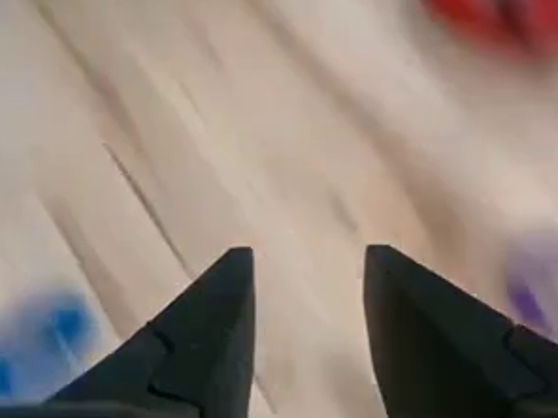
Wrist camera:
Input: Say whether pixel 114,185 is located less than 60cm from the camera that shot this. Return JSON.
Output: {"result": true}
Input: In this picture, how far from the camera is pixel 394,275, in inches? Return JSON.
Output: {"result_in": 3.7}
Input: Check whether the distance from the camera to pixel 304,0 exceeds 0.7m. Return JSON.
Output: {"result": false}
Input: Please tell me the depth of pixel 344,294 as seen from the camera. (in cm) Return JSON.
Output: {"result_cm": 30.2}
